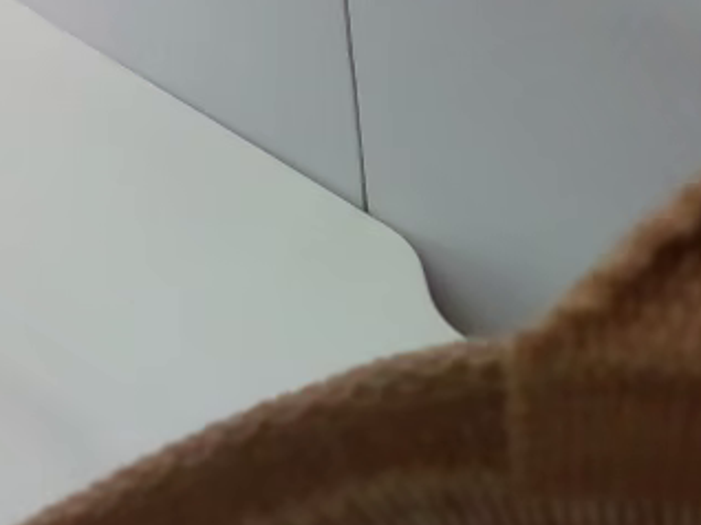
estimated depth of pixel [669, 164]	374 millimetres.
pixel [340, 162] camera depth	519 millimetres.
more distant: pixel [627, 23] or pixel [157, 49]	Pixel [157, 49].
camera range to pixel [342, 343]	458 millimetres.
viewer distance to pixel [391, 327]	464 millimetres.
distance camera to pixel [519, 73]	405 millimetres.
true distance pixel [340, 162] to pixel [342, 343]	91 millimetres.
